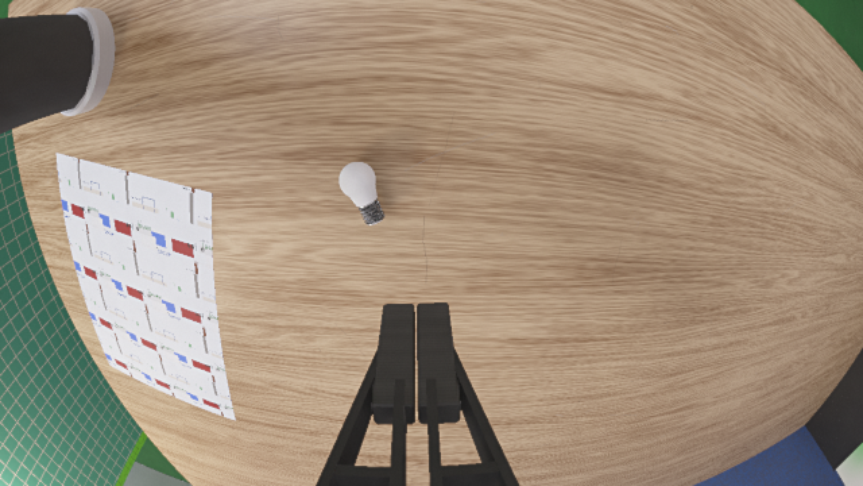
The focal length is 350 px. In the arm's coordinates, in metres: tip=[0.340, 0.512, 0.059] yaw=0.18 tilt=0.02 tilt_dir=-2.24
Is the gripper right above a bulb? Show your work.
Bulb: pixel (362, 191)
Where the gripper would land: (419, 190)
Gap right in the picture: about -0.033 m
Gap up in the picture: about 0.007 m
Picture right, in the arm's axes = (cos(yaw), sin(yaw)) = (cos(0.18), sin(0.18)) = (0.984, 0.179)
Picture up, in the arm's axes = (-sin(yaw), cos(yaw)) = (-0.179, 0.984)
Move = gap right * picture right + gap up * picture up = -0.033 * (0.984, 0.179) + 0.007 * (-0.179, 0.984) = (-0.034, 0.001) m
Goal = tip + move = (0.340, 0.512) + (-0.034, 0.001) = (0.306, 0.513) m
Length of the move = sqrt((-0.034)^2 + 0.001^2) = 0.034 m
Lined up (within 0.02 m)? 0.034 >= 0.02, so no
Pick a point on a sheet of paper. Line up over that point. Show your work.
Sheet of paper: pixel (147, 277)
Where the gripper would land: (419, 190)
Gap right in the picture: about -0.256 m
Gap up in the picture: about -0.067 m
Picture right, in the arm's axes = (cos(yaw), sin(yaw)) = (cos(0.18), sin(0.18)) = (0.984, 0.179)
Picture up, in the arm's axes = (-sin(yaw), cos(yaw)) = (-0.179, 0.984)
Move = gap right * picture right + gap up * picture up = -0.256 * (0.984, 0.179) + (-0.067) * (-0.179, 0.984) = (-0.240, -0.112) m
Goal = tip + move = (0.340, 0.512) + (-0.240, -0.112) = (0.100, 0.400) m
Length of the move = sqrt((-0.240)^2 + (-0.112)^2) = 0.265 m
Lined up before the move (within 0.02 m)? 0.265 >= 0.02, so no
